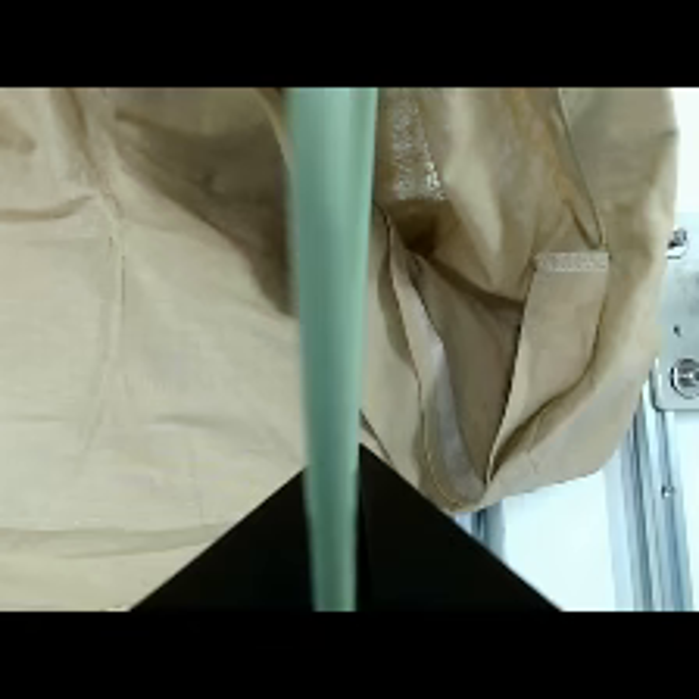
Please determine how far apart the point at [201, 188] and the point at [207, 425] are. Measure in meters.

0.099 m

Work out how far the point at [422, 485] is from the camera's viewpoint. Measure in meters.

0.327 m

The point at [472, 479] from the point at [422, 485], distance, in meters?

0.022 m

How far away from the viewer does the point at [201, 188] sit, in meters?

0.311 m

